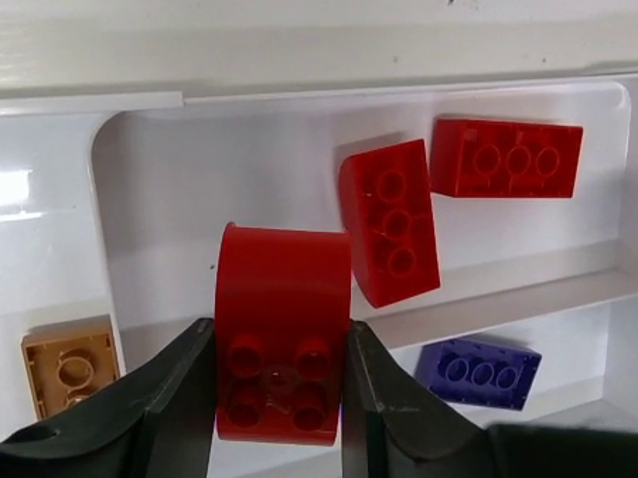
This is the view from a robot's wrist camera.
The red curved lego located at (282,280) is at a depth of 5 inches.
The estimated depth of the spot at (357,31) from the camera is 9 inches.
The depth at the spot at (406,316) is 10 inches.
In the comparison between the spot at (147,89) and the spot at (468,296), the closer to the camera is the spot at (147,89).
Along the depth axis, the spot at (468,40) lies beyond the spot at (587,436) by 9 inches.
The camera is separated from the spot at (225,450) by 9 inches.
